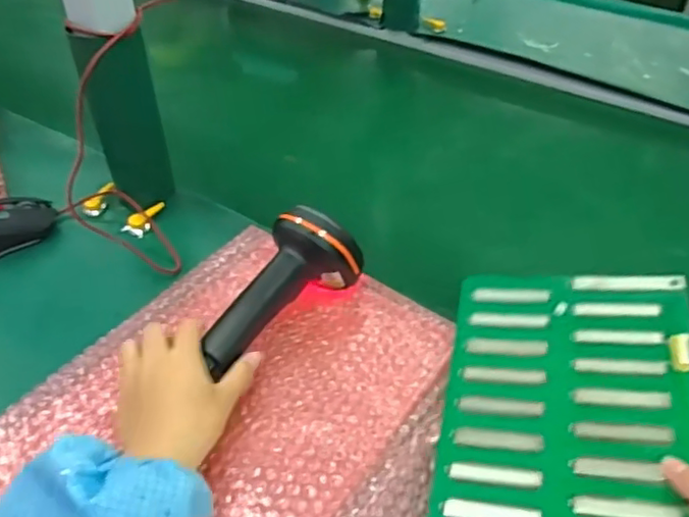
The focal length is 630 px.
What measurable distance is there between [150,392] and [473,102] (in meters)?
0.648

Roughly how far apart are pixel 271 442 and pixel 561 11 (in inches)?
37.62

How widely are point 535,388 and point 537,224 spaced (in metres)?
0.289

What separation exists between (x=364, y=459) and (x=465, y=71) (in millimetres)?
651

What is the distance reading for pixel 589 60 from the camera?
3.031 feet

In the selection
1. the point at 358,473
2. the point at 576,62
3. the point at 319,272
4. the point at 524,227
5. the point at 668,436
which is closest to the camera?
the point at 668,436

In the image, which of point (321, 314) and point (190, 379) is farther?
point (321, 314)

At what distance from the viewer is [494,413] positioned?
447 mm

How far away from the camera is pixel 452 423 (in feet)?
1.477

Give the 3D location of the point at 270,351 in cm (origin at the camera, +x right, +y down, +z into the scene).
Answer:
(-6.0, 7.6, 51.4)

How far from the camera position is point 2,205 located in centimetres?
61.5

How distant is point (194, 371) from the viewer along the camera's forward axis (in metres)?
0.437

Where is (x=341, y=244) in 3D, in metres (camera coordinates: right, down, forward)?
(-0.002, -0.012, 0.540)

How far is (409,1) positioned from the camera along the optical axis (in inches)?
38.58

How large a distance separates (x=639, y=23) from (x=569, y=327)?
0.787m

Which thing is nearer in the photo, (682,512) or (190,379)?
(682,512)

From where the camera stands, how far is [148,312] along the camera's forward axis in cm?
54.1

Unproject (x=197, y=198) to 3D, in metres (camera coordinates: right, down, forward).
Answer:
(-0.156, -0.064, 0.667)

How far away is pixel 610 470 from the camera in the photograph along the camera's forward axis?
0.398 metres

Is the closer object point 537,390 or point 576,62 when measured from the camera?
point 537,390

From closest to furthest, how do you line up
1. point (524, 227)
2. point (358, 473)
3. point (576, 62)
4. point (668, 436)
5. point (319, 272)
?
1. point (668, 436)
2. point (358, 473)
3. point (319, 272)
4. point (524, 227)
5. point (576, 62)

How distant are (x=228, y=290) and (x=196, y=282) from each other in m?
0.030

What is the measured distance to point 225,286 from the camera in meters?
0.570
